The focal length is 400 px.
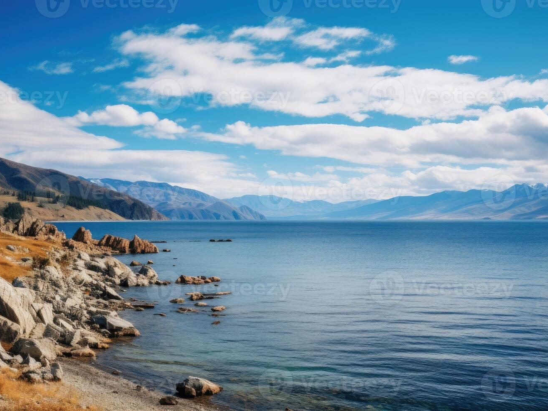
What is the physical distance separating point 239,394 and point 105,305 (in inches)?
1141

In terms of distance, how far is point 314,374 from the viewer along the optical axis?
28.5m

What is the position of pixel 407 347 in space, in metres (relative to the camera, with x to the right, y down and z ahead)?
(11.14, 11.94, 34.44)

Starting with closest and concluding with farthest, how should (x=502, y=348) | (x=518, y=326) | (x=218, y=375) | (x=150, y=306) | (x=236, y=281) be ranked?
(x=218, y=375), (x=502, y=348), (x=518, y=326), (x=150, y=306), (x=236, y=281)

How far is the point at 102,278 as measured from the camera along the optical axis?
212 ft

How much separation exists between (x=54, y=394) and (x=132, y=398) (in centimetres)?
432

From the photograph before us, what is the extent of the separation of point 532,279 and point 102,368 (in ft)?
236

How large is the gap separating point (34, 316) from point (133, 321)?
1254cm

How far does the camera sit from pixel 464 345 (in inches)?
1386

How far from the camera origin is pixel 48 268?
171ft

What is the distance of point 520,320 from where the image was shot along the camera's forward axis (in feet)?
145

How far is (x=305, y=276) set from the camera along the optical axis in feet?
255

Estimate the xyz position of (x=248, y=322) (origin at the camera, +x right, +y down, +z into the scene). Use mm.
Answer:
(-2826, 12492, 42779)

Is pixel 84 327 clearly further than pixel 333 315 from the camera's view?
No

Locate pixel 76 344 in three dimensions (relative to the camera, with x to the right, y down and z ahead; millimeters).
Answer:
(-15513, 10915, 30747)

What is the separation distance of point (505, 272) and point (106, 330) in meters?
76.7

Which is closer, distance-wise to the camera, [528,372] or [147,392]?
[147,392]

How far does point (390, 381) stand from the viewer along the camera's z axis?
27.4 m

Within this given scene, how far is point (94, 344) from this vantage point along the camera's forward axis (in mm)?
32016

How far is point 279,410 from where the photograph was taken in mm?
22972

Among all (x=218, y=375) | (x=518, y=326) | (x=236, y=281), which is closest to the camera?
(x=218, y=375)

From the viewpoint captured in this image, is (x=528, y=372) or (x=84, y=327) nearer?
(x=528, y=372)

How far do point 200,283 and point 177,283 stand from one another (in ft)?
13.1
